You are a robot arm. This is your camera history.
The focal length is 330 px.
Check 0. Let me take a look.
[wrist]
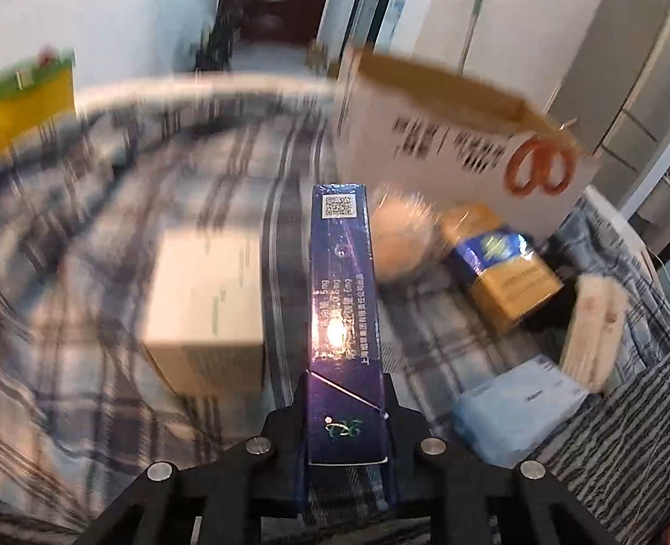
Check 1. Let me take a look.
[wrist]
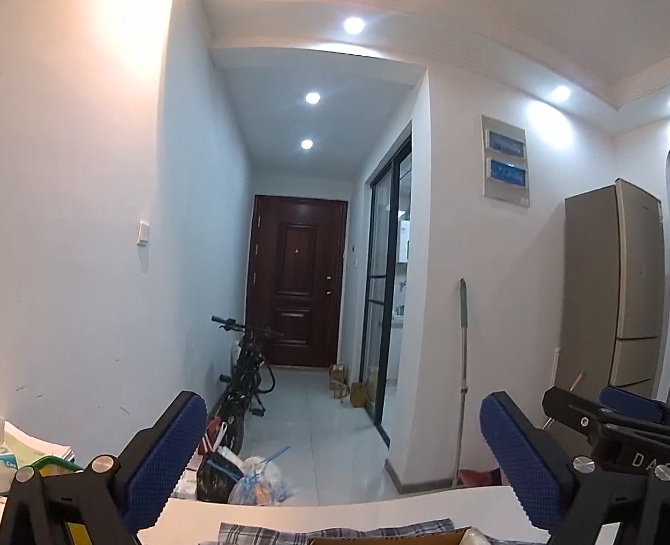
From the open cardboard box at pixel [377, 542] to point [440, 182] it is 1573 millimetres.
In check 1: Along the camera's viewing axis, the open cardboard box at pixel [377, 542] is 279 millimetres out.
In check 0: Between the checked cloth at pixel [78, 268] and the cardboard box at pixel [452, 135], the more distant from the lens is the cardboard box.
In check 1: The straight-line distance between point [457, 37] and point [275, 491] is 2520 millimetres.
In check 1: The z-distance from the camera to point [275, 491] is 1328 millimetres.
